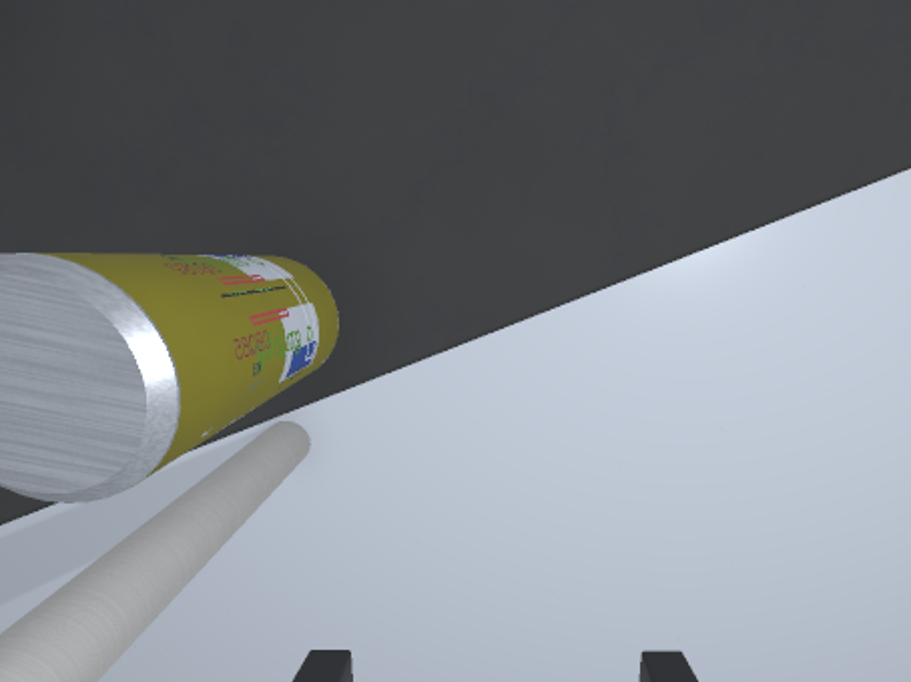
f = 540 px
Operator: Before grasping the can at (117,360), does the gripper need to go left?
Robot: yes
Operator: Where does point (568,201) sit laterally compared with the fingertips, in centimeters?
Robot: right: 3.0 centimeters
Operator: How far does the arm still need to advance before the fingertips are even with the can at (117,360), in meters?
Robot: 0.008 meters
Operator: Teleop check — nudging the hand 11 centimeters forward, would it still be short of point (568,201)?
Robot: yes
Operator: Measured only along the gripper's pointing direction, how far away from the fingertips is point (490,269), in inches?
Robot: 5.7 inches
